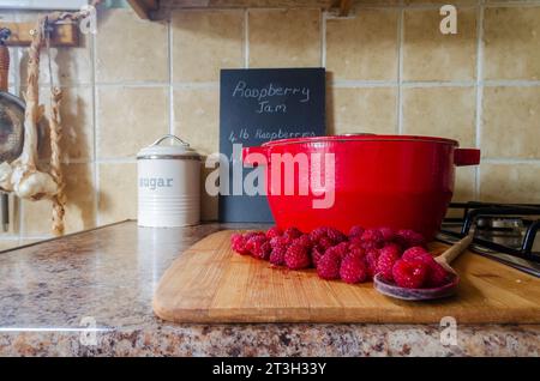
the white sugar canister near <168, 185> est. width (cm)	12
the white sugar canister near <168, 185> end-to-end length (cm)	17
the red enamel cooking pot near <360, 180> or the canister lid near <168, 150> farther away	canister lid
real length of the red enamel cooking pot near <360, 180> (cm)	32
range to the white sugar canister near <168, 185> (cm)	92
